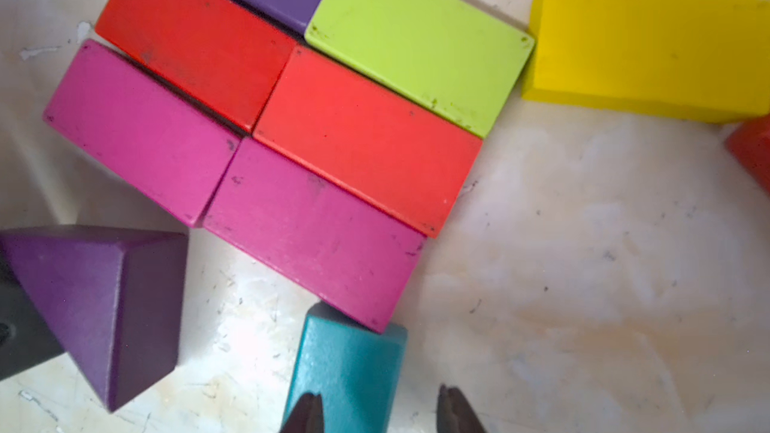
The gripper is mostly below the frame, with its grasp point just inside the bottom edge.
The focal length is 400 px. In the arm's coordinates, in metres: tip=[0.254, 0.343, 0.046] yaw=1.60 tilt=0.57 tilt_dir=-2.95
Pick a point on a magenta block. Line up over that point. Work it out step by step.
Magenta block: at (141, 129)
Going straight down, the gripper lands at: (386, 385)
Offset right in the image ≈ -0.075 m
Offset up in the image ≈ 0.068 m
Image right, in the arm's axes = (cos(yaw), sin(yaw)) = (cos(1.60), sin(1.60)) = (-0.029, 1.000)
Image up, in the arm's axes = (-sin(yaw), cos(yaw)) = (-1.000, -0.029)
Move = offset right · image right + offset up · image up = -0.075 · (-0.029, 1.000) + 0.068 · (-1.000, -0.029) = (-0.066, -0.077) m
Goal = tip + move = (0.254, 0.343) + (-0.066, -0.077) = (0.188, 0.266) m
Distance to move = √((-0.066)² + (-0.077)²) = 0.101 m
Lined up before the move (within 0.02 m)? 0.101 ≥ 0.02, so no
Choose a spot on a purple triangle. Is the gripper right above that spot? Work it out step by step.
Purple triangle: at (109, 305)
Going straight down, the gripper lands at: (386, 385)
Offset right in the image ≈ -0.071 m
Offset up in the image ≈ 0.022 m
Image right, in the arm's axes = (cos(yaw), sin(yaw)) = (cos(1.60), sin(1.60)) = (-0.029, 1.000)
Image up, in the arm's axes = (-sin(yaw), cos(yaw)) = (-1.000, -0.029)
Move = offset right · image right + offset up · image up = -0.071 · (-0.029, 1.000) + 0.022 · (-1.000, -0.029) = (-0.020, -0.072) m
Goal = tip + move = (0.254, 0.343) + (-0.020, -0.072) = (0.234, 0.271) m
Distance to move = √((-0.020)² + (-0.072)²) = 0.075 m
Lined up (within 0.02 m)? 0.075 ≥ 0.02, so no
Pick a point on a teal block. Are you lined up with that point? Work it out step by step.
Teal block: at (351, 366)
Going straight down, the gripper lands at: (386, 385)
Offset right in the image ≈ -0.010 m
Offset up in the image ≈ 0.004 m
Image right, in the arm's axes = (cos(yaw), sin(yaw)) = (cos(1.60), sin(1.60)) = (-0.029, 1.000)
Image up, in the arm's axes = (-sin(yaw), cos(yaw)) = (-1.000, -0.029)
Move = offset right · image right + offset up · image up = -0.010 · (-0.029, 1.000) + 0.004 · (-1.000, -0.029) = (-0.004, -0.010) m
Goal = tip + move = (0.254, 0.343) + (-0.004, -0.010) = (0.250, 0.333) m
Distance to move = √((-0.004)² + (-0.010)²) = 0.011 m
Lined up (within 0.02 m)? 0.011 < 0.02, so yes
